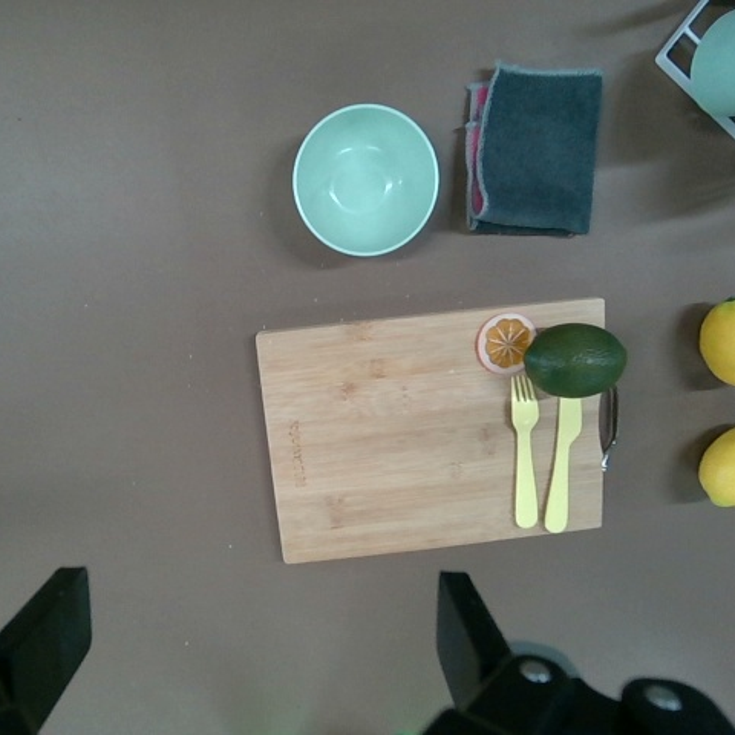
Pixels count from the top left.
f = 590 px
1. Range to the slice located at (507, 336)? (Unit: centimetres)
54.9cm or so.
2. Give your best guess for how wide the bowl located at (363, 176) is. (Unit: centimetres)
11.8cm
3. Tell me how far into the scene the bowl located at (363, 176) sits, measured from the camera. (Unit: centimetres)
I'd estimate 51.8cm.
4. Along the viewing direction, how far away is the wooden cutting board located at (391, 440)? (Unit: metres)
Around 0.574m.
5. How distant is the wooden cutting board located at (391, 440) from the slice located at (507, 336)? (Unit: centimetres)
About 14.6cm.
